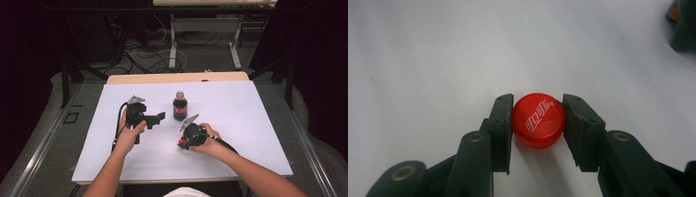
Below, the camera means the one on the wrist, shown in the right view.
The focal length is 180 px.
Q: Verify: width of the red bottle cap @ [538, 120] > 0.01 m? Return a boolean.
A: true
